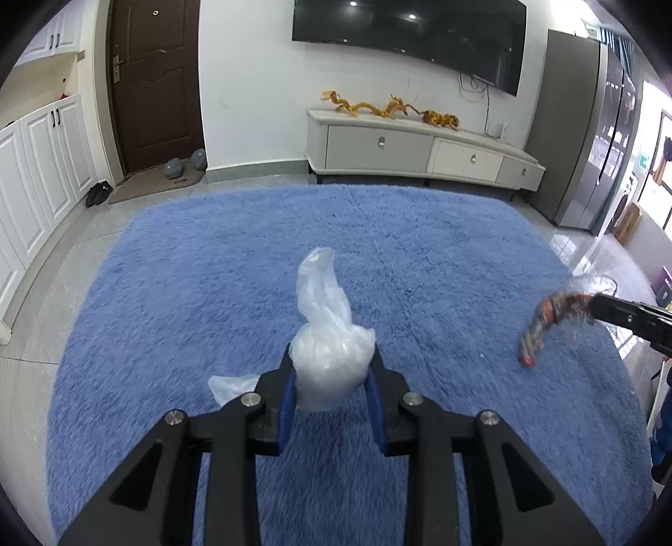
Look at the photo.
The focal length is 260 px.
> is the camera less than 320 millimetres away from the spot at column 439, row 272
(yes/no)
Yes.
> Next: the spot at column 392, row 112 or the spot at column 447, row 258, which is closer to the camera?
The spot at column 447, row 258.
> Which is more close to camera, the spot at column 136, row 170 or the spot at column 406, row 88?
The spot at column 406, row 88.
